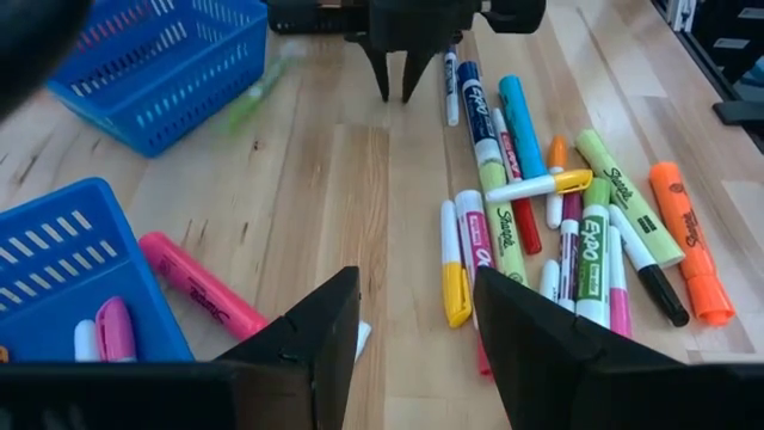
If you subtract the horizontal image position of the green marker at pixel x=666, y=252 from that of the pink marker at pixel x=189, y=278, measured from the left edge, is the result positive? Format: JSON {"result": "no"}
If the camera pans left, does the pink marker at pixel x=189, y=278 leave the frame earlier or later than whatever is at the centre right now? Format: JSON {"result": "later"}
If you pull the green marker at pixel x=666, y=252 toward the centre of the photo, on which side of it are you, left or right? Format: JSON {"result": "left"}
